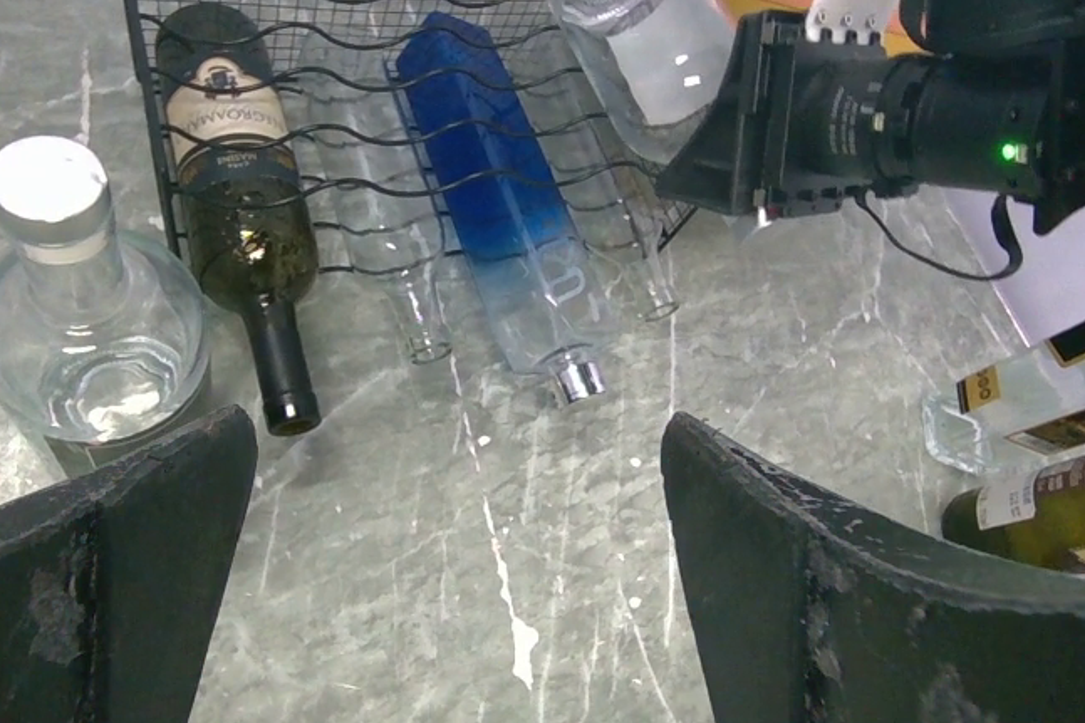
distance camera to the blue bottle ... 17.9in.
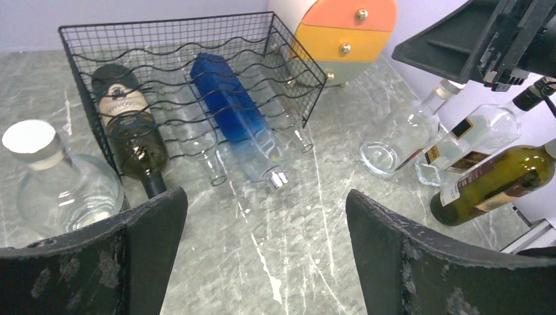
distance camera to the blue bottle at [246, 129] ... 18.9in.
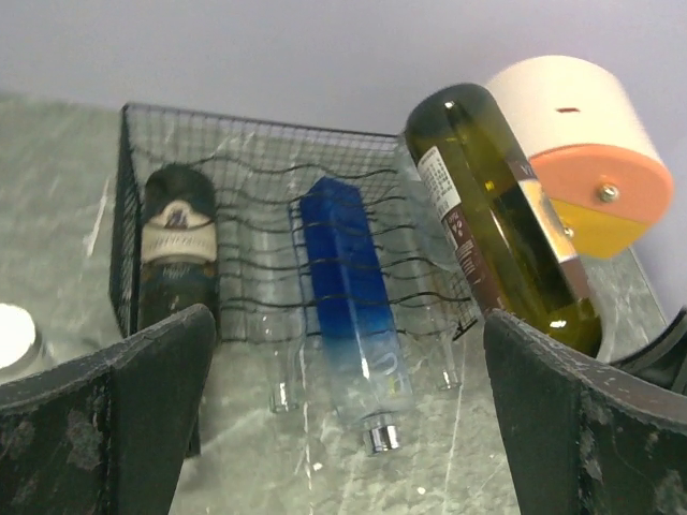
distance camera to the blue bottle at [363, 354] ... 17.7in.
